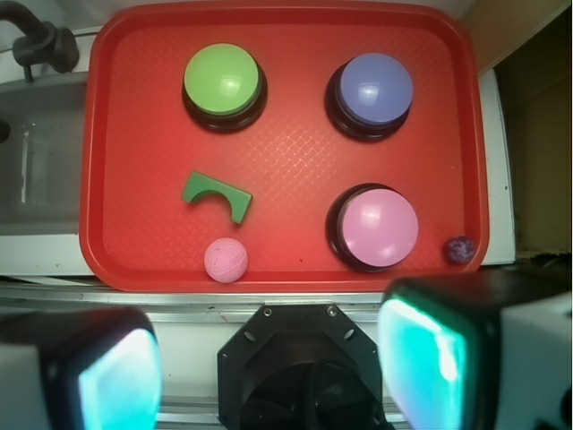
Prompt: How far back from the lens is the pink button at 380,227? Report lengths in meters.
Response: Around 0.259 m.

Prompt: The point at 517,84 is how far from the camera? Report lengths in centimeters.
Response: That's 28.2 cm.

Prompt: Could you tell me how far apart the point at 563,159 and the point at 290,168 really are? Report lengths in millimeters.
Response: Close to 256 mm.

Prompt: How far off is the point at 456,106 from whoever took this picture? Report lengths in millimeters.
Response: Its depth is about 298 mm.

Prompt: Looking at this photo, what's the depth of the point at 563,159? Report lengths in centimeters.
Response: I'd say 24.4 cm.

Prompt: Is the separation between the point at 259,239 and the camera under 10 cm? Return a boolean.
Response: False

